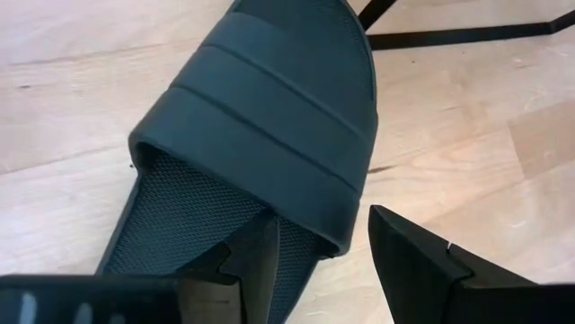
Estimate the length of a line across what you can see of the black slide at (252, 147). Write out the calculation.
Actual span ≈ 9.1 cm
Edges: (140, 121), (365, 175)
Span in the image = sqrt((365 - 140)^2 + (175 - 121)^2) = 231 px
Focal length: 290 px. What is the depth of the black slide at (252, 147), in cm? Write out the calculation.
Depth = focal length * actual span / span in the image = 290 * 9.1 / 231 = 11.4 cm
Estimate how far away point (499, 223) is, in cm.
21.2
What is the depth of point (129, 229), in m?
0.12
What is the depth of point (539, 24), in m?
0.24
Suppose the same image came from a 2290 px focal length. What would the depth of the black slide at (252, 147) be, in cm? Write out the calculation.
Depth = focal length * actual span / span in the image = 2290 * 9.1 / 231 = 90.2 cm
